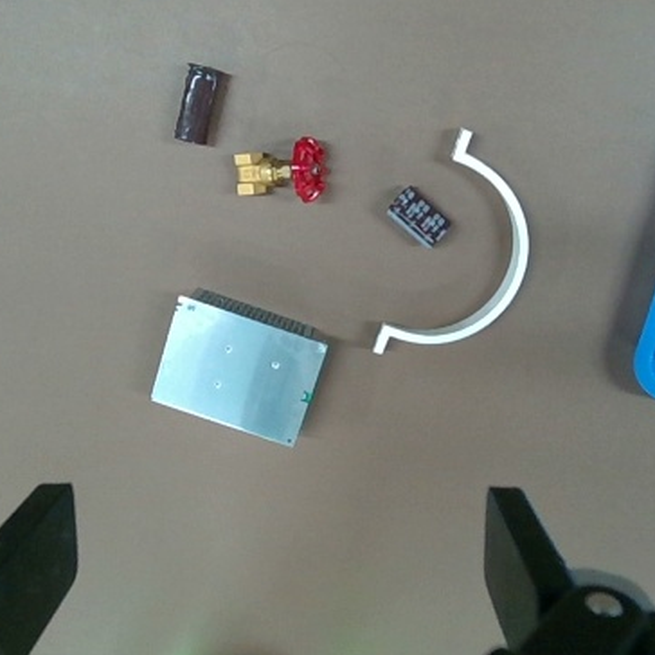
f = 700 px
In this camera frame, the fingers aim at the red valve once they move up.
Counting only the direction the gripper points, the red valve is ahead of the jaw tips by 39.1 cm.
